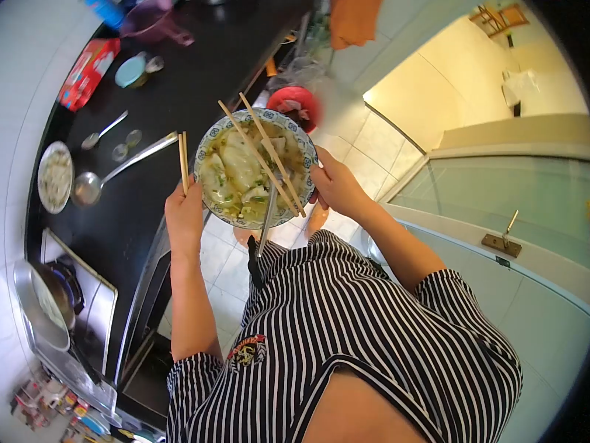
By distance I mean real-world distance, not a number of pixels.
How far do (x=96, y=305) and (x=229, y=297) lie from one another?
0.92m

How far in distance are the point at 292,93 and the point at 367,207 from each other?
90.9 centimetres

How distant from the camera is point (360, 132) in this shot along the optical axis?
1.26 m

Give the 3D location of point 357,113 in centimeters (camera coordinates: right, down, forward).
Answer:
(39.2, -64.2, 122.2)

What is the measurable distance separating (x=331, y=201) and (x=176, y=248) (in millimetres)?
245

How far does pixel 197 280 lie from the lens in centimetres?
30.2

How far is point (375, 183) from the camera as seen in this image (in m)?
1.33

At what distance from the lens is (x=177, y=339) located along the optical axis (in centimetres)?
28.8

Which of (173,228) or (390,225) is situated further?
(390,225)

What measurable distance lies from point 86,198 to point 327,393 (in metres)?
0.64

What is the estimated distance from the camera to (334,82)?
3.353 ft

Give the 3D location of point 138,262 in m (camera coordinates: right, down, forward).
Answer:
(-0.410, 0.108, 0.485)

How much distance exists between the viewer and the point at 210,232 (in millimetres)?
1268

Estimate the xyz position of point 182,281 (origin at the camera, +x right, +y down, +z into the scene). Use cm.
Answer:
(-16.1, 8.7, 29.1)

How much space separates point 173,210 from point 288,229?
104.8 cm

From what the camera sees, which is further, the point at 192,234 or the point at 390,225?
the point at 390,225

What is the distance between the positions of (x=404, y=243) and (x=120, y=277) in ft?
2.27

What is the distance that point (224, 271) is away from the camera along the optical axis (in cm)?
130.9

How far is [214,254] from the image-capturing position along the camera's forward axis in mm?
1283

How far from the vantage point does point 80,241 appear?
0.43 m
